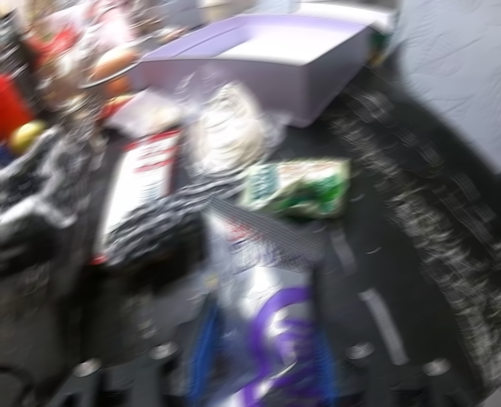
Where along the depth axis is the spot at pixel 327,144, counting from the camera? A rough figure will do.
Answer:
I'd say 20 centimetres.
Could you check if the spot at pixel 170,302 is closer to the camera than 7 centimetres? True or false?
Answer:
False.
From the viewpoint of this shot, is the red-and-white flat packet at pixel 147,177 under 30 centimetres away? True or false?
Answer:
True.
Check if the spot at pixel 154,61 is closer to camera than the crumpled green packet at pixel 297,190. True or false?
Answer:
False.
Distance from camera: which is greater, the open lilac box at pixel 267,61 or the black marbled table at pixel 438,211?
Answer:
That's the open lilac box.
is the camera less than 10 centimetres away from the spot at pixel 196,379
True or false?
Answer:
True.
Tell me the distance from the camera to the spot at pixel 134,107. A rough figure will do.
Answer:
About 24 centimetres.
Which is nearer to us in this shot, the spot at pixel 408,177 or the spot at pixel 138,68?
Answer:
The spot at pixel 408,177 is nearer the lens.
